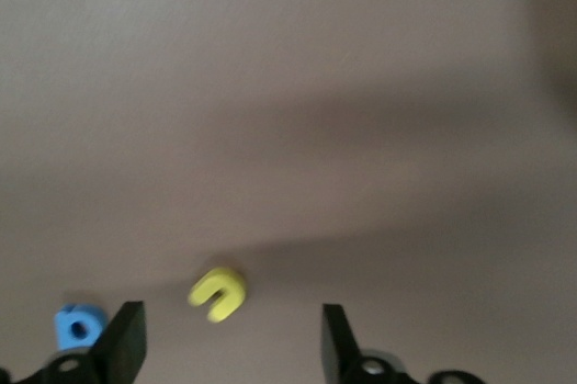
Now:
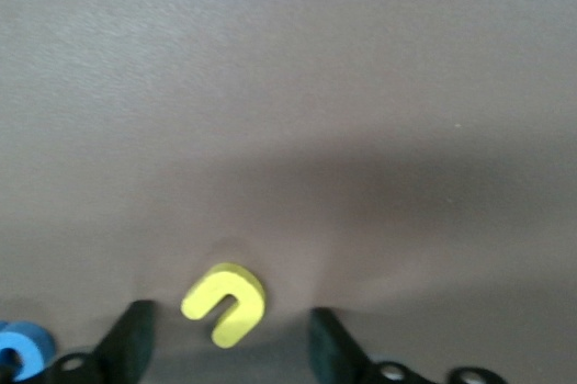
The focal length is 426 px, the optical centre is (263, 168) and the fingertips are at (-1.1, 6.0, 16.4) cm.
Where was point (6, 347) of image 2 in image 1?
[75, 321]
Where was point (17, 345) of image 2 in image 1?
[82, 320]
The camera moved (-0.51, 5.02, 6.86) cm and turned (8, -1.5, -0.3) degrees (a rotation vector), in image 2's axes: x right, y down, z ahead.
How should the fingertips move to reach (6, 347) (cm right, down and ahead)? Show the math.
In image 1: (75, 321)
Lens distortion: small
Corrected for the turn = (75, 321) rotated by (-8, 1.5, 0.3) degrees = (76, 389)
Parallax in x = 76 - 6 = 70 px
Pixels from centre = 76 - 263 = -187 px
Depth = (focal length * move right - pixels from centre * move ahead) / parallax = (426 * (-0.51) - (-187) * 6.86) / 70 = (-217.26 - (-1282.82)) / 70 = 1065.56 / 70 = 15.2 cm
Right of the camera ≈ -9.4 cm
Down from the camera ≈ 6.4 cm
Offset = (right, down, depth) - fingertips = (-9.4, 6.4, 15.2) - (-1.1, 6.0, 16.4) = (-8.3, 0.4, -1.2) cm
Between the fingers? no
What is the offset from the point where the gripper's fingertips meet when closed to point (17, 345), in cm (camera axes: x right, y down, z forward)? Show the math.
In image 1: (82, 320)
Lens distortion: small
Corrected for the turn = (82, 320) rotated by (-8, 1.5, 0.3) degrees = (83, 388)
Parallax in x = 83 - 17 = 66 px
Pixels from centre = 83 - 263 = -180 px
Depth = (focal length * move right - pixels from centre * move ahead) / parallax = (426 * (-0.51) - (-180) * 6.86) / 66 = (-217.26 - (-1234.8)) / 66 = 1017.54 / 66 = 15.4 cm
Right of the camera ≈ -9.1 cm
Down from the camera ≈ 6.4 cm
Offset = (right, down, depth) - fingertips = (-9.1, 6.4, 15.4) - (-1.1, 6.0, 16.4) = (-8.0, 0.4, -1.0) cm
Between the fingers? no
